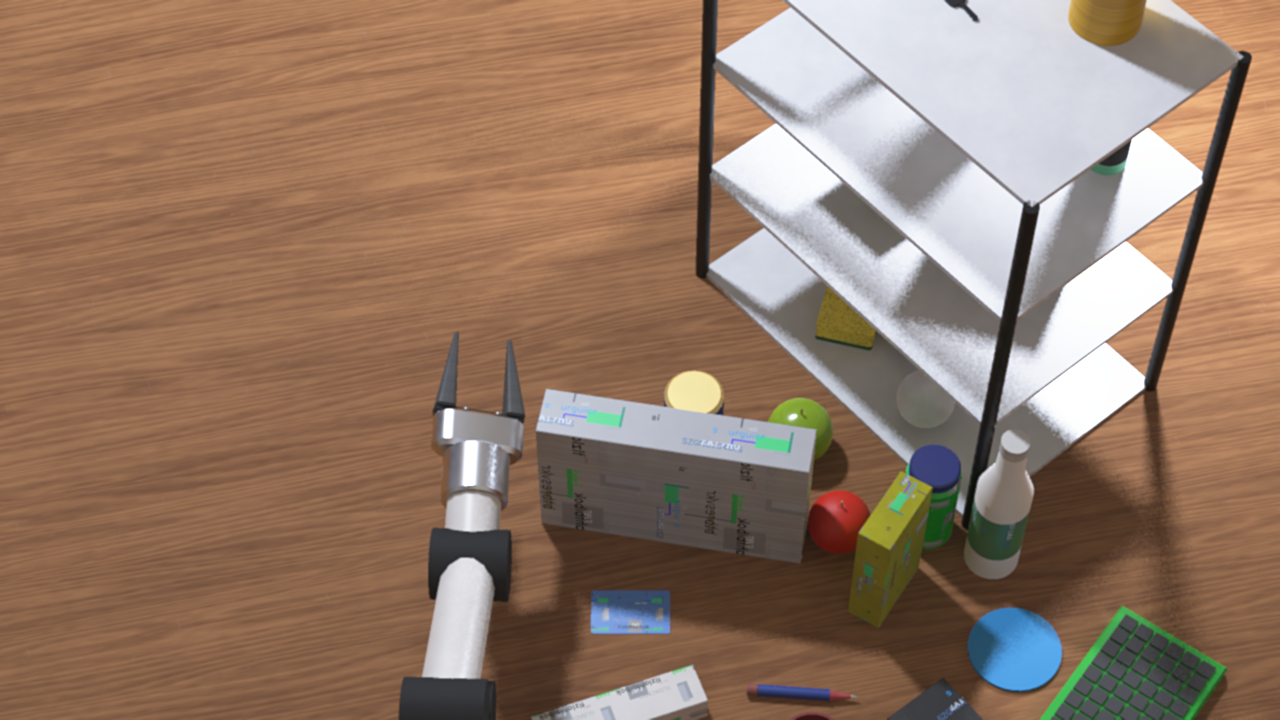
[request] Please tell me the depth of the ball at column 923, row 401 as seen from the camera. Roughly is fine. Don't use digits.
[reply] Nine feet.
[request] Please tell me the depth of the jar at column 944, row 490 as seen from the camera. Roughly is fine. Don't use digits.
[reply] Nine feet.
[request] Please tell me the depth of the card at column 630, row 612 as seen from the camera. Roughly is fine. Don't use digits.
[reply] Nine feet.
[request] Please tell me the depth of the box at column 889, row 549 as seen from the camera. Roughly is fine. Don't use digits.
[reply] Nine feet.
